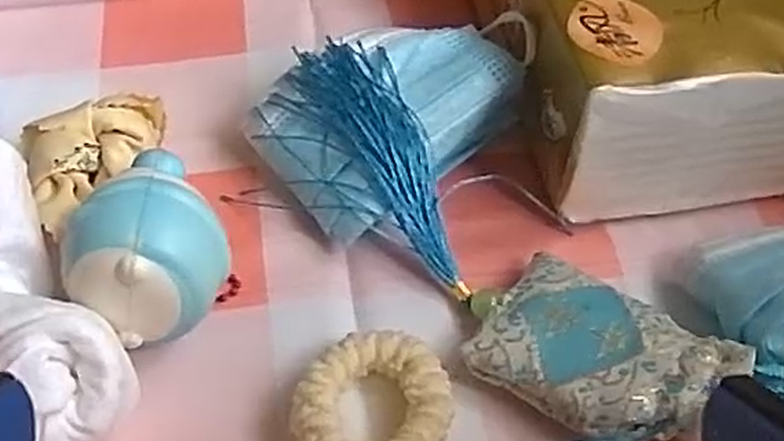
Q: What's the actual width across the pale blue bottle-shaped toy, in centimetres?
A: 4.3
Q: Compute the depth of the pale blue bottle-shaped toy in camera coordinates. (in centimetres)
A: 26.0
